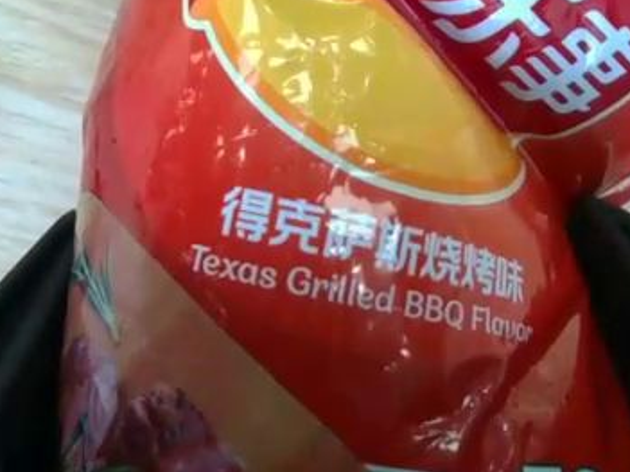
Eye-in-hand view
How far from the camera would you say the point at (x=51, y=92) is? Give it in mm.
146
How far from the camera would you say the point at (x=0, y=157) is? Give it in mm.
143
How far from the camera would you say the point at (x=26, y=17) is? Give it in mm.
148
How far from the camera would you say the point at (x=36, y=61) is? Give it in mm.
147
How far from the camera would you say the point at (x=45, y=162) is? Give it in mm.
144
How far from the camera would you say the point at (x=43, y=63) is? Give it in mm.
147
